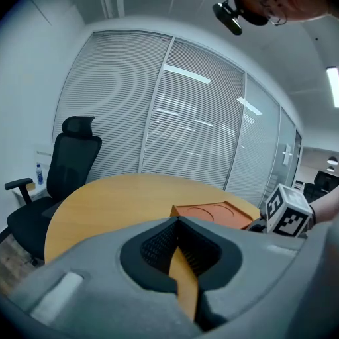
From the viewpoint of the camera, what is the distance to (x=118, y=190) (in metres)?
0.480

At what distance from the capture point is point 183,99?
90.9cm

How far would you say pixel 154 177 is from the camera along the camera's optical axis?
2.605ft

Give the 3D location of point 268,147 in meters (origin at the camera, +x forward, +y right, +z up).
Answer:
(1.243, 1.717, 0.391)

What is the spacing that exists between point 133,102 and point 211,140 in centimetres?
91.5

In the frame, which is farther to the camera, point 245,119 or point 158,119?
point 245,119

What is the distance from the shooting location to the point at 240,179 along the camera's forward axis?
126.7 centimetres

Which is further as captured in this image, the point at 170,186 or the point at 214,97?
the point at 214,97

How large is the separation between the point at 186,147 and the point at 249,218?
34.70 inches

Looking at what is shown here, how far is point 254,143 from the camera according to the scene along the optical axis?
1.170 m

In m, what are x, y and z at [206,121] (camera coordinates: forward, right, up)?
(1.000, 0.401, 0.539)

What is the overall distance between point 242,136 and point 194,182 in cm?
97.1

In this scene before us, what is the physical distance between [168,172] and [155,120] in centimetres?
54.4

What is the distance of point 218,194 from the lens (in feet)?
2.177

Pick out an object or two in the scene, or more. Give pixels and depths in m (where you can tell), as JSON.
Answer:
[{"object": "box", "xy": [211, 213], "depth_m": 0.293}, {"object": "chair", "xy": [70, 173]}]

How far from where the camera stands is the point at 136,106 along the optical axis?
34.33 inches

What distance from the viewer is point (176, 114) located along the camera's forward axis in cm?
93.9

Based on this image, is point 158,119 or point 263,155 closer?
point 158,119
